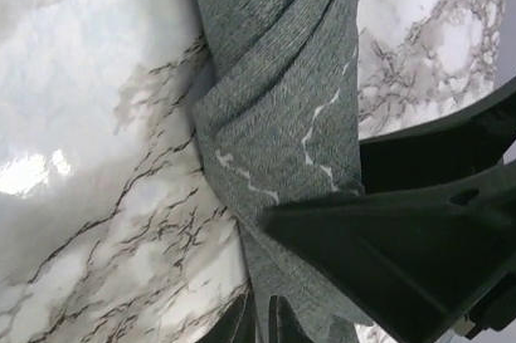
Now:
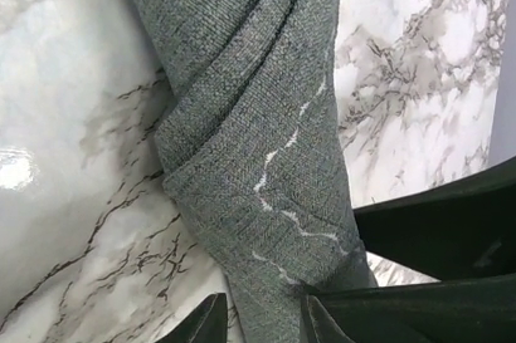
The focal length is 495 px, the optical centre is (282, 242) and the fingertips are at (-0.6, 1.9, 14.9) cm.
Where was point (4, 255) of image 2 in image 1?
[43, 208]
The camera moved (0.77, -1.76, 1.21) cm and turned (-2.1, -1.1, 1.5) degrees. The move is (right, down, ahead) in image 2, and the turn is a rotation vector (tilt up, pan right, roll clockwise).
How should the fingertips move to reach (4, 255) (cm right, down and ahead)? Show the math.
Same point in image 1: (43, 208)
Lens distortion: small
With the camera's turn undone = (43, 208) rotated by (2.1, 1.1, -1.5) degrees = (53, 196)
Parallax in y = 196 - 255 = -59 px
Pixels from centre = 196 - 242 = -46 px
Depth = (focal length * move down - pixels from centre * move ahead) / parallax = (495 * (-1.76) - (-46) * 1.21) / (-59) = (-871.2 - (-55.66)) / (-59) = -815.54 / (-59) = 13.8 cm
Right of the camera ≈ -7.9 cm
Down from the camera ≈ 0.4 cm
From the fingertips = (right, down, depth) - fingertips = (-7.9, 0.4, 13.8) - (-0.6, 1.9, 14.9) = (-7.3, -1.5, -1.1) cm
Between the fingers? no
